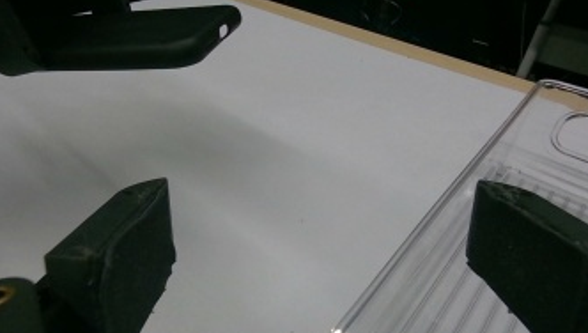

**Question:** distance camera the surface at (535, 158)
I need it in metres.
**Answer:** 0.295 m

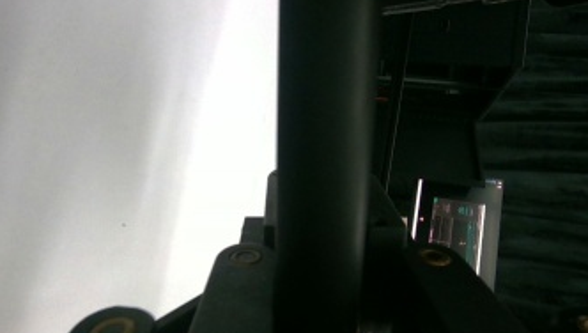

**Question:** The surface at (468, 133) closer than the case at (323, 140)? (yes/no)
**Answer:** no

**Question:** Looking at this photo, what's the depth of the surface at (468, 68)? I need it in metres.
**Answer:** 1.567 m

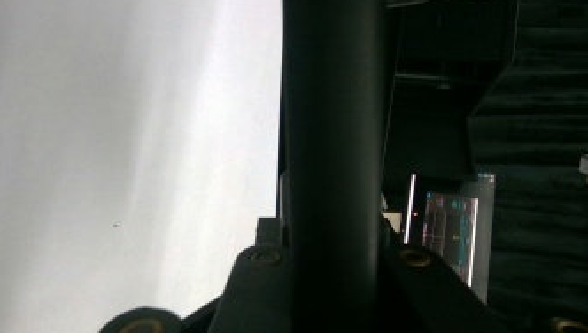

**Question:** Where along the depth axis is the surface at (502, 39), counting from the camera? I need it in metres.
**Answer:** 1.463 m

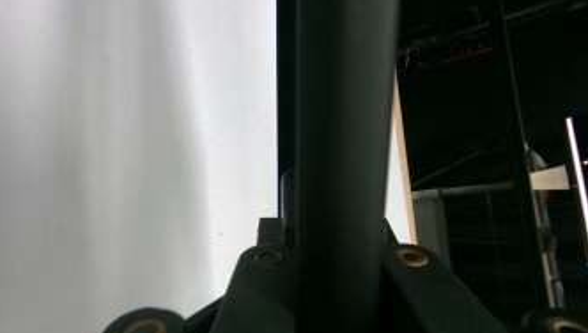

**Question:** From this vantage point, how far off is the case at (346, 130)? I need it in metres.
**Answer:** 0.052 m

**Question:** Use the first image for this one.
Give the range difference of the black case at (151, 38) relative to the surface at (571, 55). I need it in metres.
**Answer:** -1.243 m

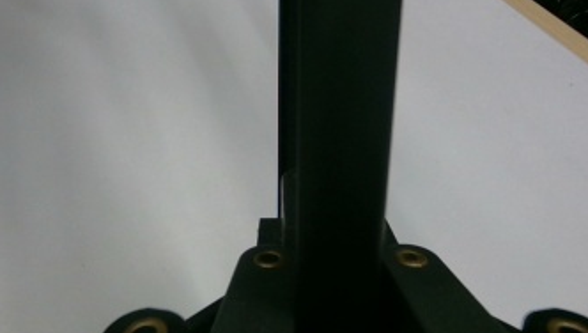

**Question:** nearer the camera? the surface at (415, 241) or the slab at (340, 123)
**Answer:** the slab at (340, 123)

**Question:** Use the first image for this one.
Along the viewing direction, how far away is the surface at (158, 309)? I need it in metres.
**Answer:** 0.194 m

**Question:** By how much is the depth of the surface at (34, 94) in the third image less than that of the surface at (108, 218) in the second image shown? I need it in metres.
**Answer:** 0.038 m

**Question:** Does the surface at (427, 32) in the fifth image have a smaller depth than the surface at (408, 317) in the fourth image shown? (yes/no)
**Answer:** no

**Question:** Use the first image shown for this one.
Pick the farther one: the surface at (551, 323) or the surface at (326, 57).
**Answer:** the surface at (326, 57)

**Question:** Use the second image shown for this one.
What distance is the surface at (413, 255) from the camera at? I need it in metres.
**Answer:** 0.074 m

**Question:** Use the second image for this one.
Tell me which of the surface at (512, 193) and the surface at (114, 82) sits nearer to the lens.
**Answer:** the surface at (114, 82)

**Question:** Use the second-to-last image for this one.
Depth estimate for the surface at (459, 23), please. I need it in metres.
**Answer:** 1.784 m

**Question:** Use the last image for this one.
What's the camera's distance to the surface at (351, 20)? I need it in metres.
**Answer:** 0.048 m

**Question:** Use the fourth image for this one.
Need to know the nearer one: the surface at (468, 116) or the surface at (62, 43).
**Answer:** the surface at (62, 43)

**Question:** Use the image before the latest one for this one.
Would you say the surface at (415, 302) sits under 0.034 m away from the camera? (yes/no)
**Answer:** no

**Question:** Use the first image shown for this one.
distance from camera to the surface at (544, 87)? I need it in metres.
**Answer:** 0.257 m

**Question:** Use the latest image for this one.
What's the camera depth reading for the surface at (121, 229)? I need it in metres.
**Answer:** 0.185 m

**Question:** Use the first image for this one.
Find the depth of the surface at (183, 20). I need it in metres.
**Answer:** 0.195 m

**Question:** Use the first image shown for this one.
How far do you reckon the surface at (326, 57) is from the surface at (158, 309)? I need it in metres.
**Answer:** 0.349 m

